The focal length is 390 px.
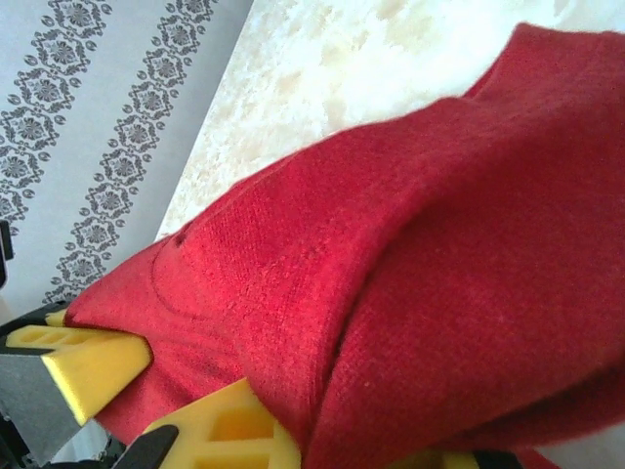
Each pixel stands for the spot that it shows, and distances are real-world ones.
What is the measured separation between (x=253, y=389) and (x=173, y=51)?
0.692m

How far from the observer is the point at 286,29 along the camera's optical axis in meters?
0.499

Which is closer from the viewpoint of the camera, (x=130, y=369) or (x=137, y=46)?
(x=130, y=369)

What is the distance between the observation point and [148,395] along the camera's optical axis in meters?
0.167

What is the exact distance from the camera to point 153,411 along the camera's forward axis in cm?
16.2

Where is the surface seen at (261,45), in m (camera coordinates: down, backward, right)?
(-0.274, -0.542, -0.073)

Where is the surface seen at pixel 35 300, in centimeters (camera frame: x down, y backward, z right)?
(9.6, -59.2, -43.1)

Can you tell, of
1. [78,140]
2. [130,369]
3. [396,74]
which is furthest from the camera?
[78,140]

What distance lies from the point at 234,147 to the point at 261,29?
19.6 cm

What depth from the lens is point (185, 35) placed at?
639 millimetres

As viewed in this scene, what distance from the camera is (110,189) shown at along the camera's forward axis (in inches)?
24.52

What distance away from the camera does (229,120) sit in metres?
0.541

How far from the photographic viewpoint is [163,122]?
0.650 m

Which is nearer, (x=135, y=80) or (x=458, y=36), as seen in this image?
(x=458, y=36)

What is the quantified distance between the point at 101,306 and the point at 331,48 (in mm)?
346

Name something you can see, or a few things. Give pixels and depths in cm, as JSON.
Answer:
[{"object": "patterned wall", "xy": [78, 99], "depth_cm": 57.0}]

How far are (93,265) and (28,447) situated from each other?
1.677ft

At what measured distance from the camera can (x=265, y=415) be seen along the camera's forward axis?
0.231 feet
